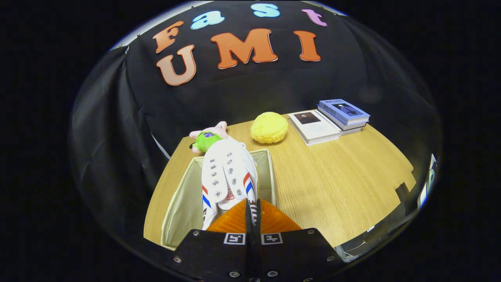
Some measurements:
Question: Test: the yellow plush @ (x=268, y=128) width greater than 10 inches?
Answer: no

